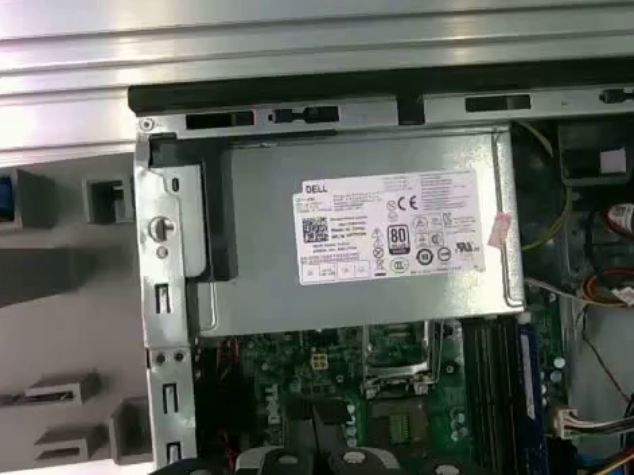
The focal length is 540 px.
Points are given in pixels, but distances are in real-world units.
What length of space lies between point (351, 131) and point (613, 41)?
0.295 metres

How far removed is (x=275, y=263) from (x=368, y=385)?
0.174 m

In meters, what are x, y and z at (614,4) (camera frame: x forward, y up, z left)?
(0.401, 0.173, -0.220)

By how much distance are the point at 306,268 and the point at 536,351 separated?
0.649 ft

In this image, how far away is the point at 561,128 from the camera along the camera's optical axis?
0.230 m

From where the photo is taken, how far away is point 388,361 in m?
0.364

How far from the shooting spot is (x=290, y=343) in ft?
1.175

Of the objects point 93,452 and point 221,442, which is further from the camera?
point 93,452

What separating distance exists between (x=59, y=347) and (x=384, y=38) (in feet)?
1.037

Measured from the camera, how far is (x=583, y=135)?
232 millimetres

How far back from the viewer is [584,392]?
0.389 meters

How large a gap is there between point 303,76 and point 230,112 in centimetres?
3.2

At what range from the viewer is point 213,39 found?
1.226ft

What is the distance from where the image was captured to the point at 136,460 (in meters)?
0.328

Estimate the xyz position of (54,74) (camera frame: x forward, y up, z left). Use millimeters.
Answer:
(363, 116, 187)

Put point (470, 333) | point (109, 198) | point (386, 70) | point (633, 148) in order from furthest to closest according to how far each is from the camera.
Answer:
point (470, 333) > point (109, 198) > point (633, 148) > point (386, 70)

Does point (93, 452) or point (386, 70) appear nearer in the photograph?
point (386, 70)

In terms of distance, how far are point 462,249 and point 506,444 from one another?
8.06 inches

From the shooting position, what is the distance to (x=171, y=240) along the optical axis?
202 mm

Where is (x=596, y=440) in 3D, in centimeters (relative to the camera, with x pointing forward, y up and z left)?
(35.4, -12.9, -17.8)

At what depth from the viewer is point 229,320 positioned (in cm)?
21.6

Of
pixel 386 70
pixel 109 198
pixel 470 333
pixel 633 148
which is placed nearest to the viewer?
pixel 386 70

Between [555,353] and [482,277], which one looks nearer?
[482,277]
